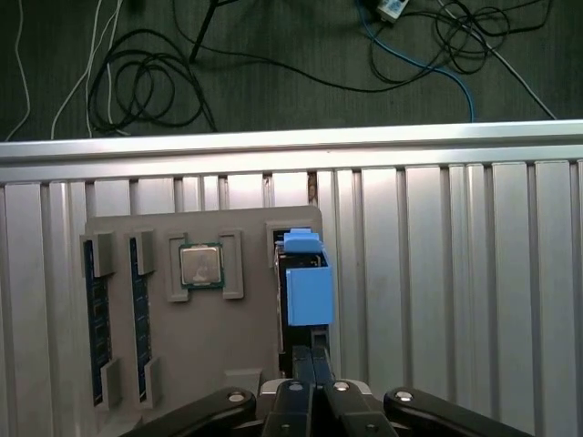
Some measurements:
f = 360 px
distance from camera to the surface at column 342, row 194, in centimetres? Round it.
Approx. 32 cm
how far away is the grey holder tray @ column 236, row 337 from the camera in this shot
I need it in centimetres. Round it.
Approx. 32 cm
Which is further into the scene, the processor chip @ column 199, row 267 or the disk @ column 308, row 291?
The processor chip
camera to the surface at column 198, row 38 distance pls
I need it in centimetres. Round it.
Approx. 110 cm
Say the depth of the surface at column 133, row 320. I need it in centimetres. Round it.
Approx. 29 cm
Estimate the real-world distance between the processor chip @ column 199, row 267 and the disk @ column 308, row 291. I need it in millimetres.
Approx. 163 mm
